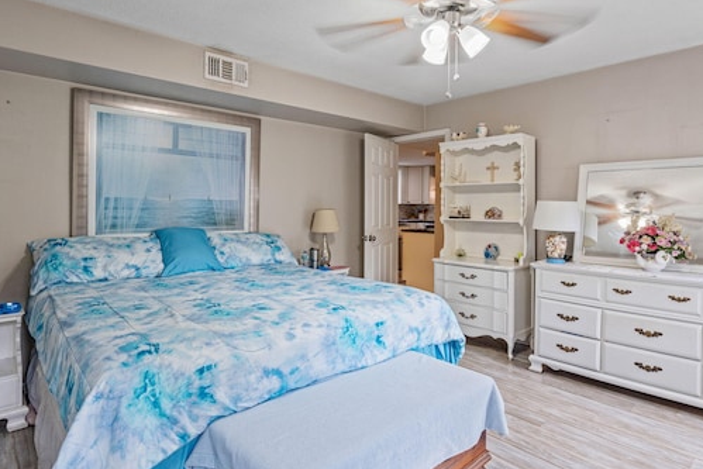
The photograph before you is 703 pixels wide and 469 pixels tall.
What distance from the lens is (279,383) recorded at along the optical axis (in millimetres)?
1765

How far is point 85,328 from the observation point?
70.1 inches

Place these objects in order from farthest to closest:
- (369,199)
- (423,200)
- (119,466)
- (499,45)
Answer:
(423,200)
(369,199)
(499,45)
(119,466)

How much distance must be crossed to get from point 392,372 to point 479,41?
175 centimetres

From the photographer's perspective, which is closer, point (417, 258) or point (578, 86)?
point (578, 86)

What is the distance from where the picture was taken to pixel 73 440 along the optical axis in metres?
1.31

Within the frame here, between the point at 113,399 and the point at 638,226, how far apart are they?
3.57 meters

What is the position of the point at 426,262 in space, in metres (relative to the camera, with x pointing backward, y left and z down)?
(-6.23, -1.09, 0.40)

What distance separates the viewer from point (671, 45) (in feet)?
9.79

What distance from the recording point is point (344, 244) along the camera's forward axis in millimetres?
4820

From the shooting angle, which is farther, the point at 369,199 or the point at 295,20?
the point at 369,199

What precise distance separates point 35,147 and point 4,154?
0.59 ft

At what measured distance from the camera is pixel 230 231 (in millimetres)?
3750

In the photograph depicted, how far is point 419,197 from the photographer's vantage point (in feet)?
29.2

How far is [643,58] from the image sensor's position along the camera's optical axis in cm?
322

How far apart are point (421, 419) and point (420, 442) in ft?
0.27

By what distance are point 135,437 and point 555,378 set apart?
2.97m

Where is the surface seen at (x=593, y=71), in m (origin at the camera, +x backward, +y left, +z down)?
(-3.49, -2.03, -1.38)

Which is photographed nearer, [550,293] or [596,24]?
[596,24]

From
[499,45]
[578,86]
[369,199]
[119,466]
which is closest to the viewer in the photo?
[119,466]

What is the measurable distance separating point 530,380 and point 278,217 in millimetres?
2601

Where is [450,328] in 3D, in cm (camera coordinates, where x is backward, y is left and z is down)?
(-269, -62, 59)

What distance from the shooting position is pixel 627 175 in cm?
330
